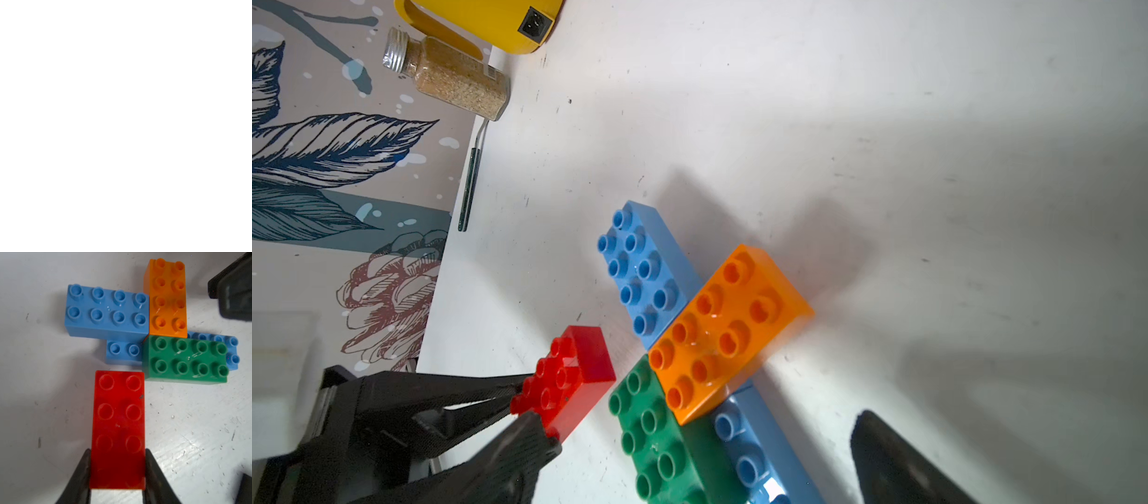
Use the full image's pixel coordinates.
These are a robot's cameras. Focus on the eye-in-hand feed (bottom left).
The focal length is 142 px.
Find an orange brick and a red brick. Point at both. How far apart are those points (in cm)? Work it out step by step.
Orange brick: at (167, 298), depth ≈ 11.3 cm
Red brick: at (119, 417), depth ≈ 8.3 cm
Gap in the image plane ≈ 9.0 cm
Depth gap = 11.3 − 8.3 = 3.0 cm
Total distance = √(gap in the image plane² + depth gap²) = √(9.0² + 3.0²) = 9.5 cm
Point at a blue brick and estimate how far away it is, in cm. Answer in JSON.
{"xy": [105, 310], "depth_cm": 10.7}
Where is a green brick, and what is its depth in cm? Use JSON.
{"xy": [186, 358], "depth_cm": 10.8}
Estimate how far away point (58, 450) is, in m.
0.12
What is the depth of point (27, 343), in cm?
13.4
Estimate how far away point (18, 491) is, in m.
0.12
